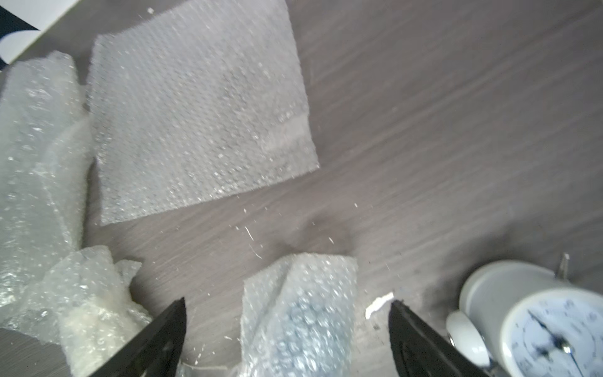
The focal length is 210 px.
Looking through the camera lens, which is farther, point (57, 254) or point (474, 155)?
point (57, 254)

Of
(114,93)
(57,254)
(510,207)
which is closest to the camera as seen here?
(510,207)

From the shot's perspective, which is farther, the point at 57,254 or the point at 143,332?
the point at 57,254

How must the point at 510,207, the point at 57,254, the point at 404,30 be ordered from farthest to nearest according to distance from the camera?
the point at 57,254 > the point at 404,30 > the point at 510,207

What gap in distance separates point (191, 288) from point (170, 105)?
0.22m

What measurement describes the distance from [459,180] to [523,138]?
5.9 centimetres

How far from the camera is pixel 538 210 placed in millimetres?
177

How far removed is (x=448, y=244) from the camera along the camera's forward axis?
0.628 feet

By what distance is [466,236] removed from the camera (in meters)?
0.19

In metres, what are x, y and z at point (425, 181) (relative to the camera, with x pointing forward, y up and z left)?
(0.199, 0.008, -0.127)

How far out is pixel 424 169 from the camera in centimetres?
20.0

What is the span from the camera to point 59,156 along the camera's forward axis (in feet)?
0.81

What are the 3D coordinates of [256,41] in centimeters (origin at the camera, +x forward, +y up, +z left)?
(24.7, 16.2, 4.0)

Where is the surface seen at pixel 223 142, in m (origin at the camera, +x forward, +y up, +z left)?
(0.251, 0.052, 0.080)

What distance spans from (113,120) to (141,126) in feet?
0.17

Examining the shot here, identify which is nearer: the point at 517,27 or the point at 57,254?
the point at 517,27

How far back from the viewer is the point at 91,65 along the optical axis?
32.1 centimetres

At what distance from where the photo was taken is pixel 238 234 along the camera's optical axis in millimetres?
243

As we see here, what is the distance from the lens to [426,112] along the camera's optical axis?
202 millimetres

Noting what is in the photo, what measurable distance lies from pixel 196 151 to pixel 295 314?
0.20m

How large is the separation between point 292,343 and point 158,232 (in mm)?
213

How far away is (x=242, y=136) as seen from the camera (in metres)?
0.25

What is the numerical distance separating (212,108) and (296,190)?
14.0 cm
